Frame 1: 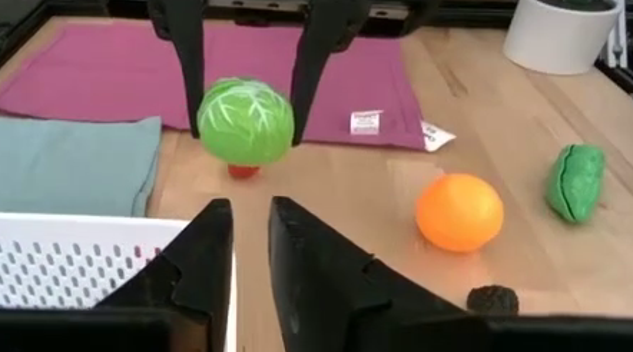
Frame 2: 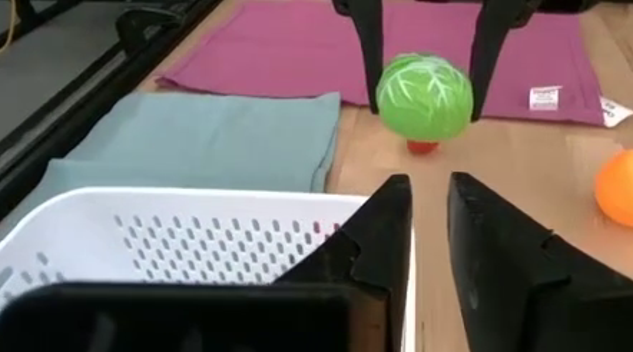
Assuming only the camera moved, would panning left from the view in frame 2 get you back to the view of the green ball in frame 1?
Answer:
No
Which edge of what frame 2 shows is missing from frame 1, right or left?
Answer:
Left
